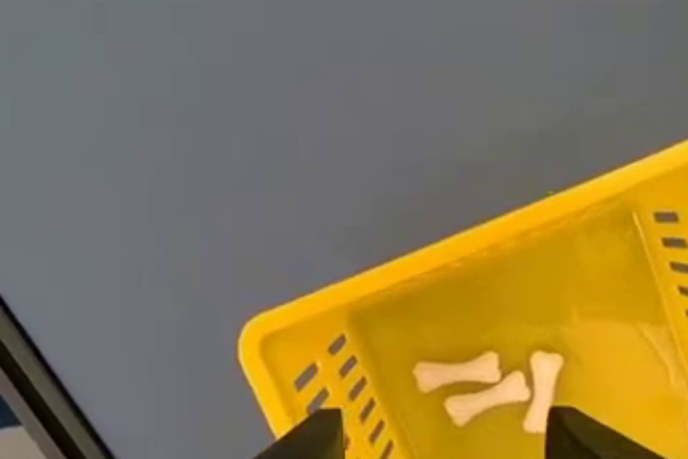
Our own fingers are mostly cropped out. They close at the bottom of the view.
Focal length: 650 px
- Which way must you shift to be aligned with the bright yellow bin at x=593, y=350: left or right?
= right
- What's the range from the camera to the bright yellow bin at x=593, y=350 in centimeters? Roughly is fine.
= 19
